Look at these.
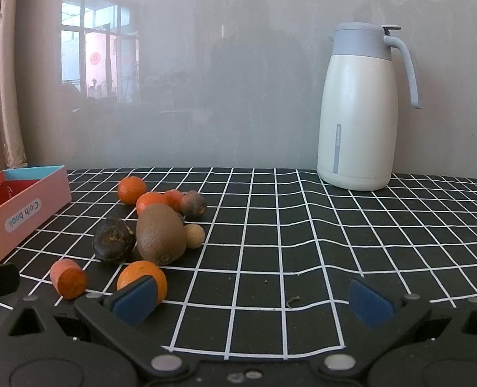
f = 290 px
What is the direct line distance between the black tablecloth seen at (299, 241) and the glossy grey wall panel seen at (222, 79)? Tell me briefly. About 34.8 cm apart.
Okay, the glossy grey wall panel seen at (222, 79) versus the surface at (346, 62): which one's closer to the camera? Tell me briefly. The surface at (346, 62).
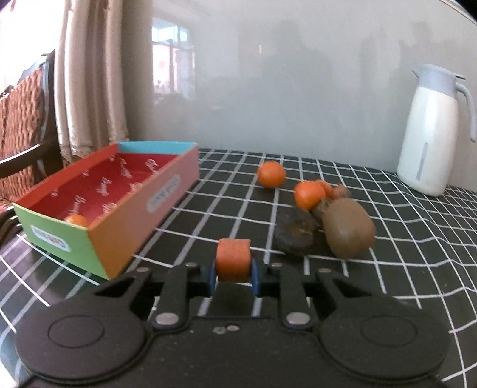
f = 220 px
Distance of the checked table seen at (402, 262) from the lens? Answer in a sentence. It's 18.1 cm away.
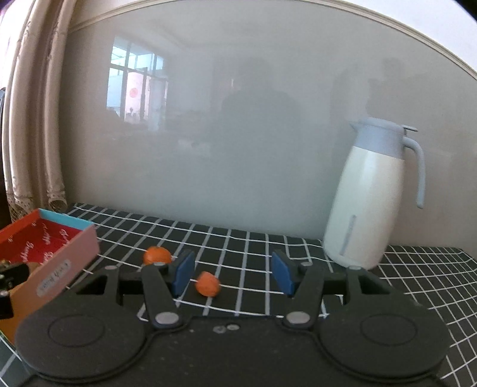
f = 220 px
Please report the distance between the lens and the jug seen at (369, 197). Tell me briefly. 30.4 cm, roughly.
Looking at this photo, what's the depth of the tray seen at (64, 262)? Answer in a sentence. Its depth is about 22.5 cm.
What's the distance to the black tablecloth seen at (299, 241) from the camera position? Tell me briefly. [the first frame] Approximately 29.7 cm.
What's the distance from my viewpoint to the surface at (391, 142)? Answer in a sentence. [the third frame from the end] It's roughly 40.3 cm from the lens.
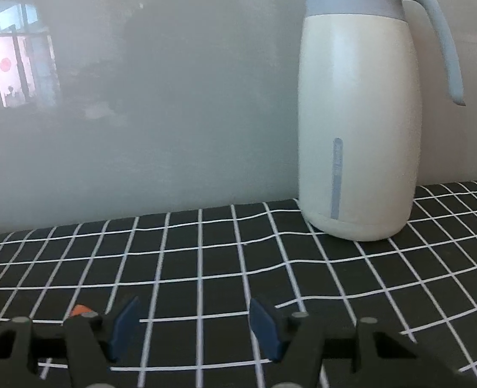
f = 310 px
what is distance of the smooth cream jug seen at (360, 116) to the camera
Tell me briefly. 24.5 cm, roughly.
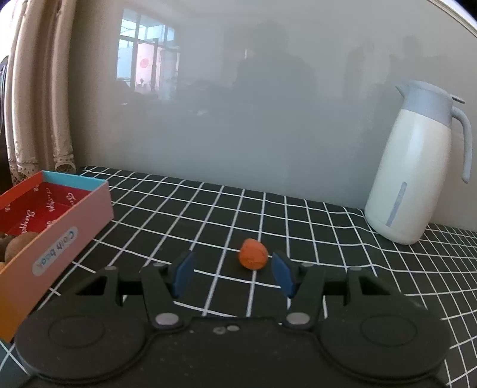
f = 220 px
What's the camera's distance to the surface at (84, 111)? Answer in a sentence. It's about 41.6 cm away.
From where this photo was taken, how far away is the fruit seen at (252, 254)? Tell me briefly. 22.0 cm.
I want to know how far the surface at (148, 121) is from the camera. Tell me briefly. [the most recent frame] Around 40.7 cm.
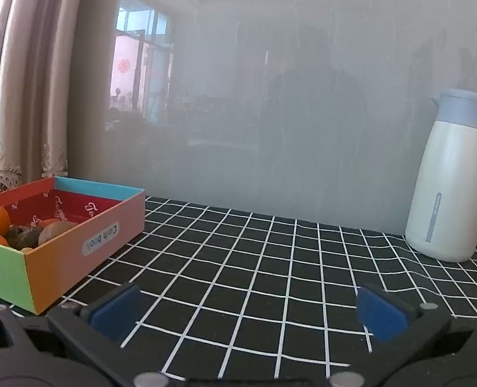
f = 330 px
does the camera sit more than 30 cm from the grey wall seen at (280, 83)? yes
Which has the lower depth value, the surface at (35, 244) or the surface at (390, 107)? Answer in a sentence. The surface at (35, 244) is closer.
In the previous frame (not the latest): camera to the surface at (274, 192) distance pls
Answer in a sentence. The surface at (274, 192) sits about 42.3 cm away.
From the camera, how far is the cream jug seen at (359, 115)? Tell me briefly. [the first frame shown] Approximately 38.7 cm.
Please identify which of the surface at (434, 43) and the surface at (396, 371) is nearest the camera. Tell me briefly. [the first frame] The surface at (396, 371).
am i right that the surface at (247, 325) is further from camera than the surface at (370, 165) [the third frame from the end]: no
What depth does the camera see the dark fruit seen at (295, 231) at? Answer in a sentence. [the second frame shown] The dark fruit seen at (295, 231) sits about 19.6 cm away.
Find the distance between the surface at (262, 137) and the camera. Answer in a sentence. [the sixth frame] The depth is 57.4 cm.
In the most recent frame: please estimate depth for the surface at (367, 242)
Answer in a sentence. The surface at (367, 242) sits about 48.5 cm away.
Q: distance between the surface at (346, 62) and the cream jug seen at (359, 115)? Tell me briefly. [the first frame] Best guess: 8.2 cm.
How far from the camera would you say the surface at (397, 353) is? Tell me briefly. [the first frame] 5.2 cm or so.
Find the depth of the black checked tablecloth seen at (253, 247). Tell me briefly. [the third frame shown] 40.1 cm.
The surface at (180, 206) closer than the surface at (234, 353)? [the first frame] no
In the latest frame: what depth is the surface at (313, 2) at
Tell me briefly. Looks like 50.6 cm.
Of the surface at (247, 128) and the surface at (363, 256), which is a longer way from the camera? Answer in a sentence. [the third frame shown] The surface at (247, 128) lies farther out.
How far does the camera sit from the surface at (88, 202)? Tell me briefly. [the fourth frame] Somewhere near 38.0 cm.
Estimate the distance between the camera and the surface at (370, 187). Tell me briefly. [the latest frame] 54.8 cm.
